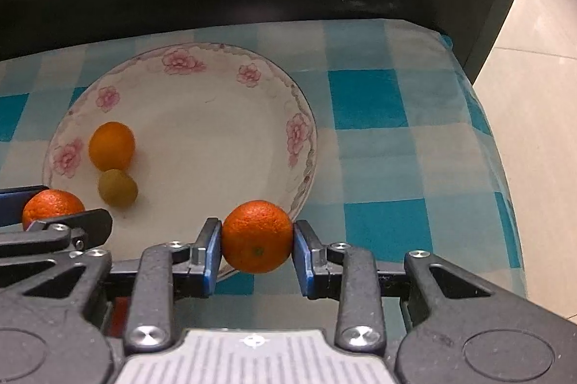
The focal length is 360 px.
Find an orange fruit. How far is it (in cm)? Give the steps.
Position in the image: (258, 231)
Edge pixels: (257, 200), (257, 273)
Size in the image = 273 - 200 = 73 px
True size: about 2.8 cm
Distance = focal length * true size / size in the image = 360 * 2.8 / 73 = 13.8 cm
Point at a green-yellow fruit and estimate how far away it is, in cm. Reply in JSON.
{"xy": [117, 189], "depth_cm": 21.8}
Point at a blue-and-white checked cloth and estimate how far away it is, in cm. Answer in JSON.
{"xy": [410, 174], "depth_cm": 23.2}
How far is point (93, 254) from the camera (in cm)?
8.8
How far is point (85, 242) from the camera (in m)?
0.14
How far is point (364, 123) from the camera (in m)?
0.26
